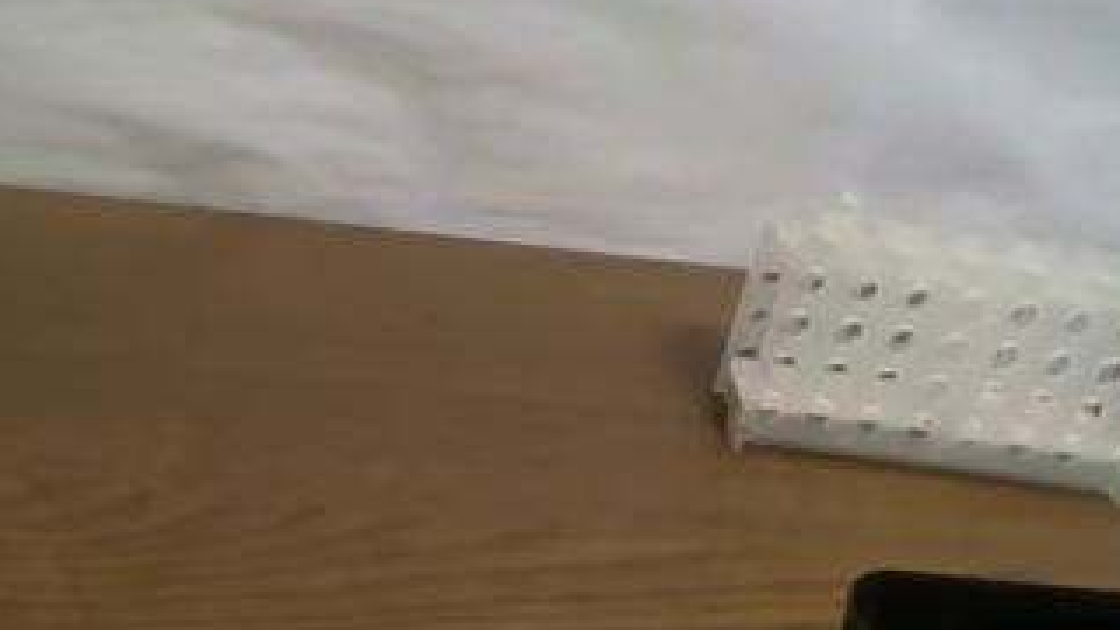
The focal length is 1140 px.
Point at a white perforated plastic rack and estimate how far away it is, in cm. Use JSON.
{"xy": [932, 351], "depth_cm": 46.5}
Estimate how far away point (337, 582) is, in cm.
37.8
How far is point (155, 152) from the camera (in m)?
0.612
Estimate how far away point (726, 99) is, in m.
0.602
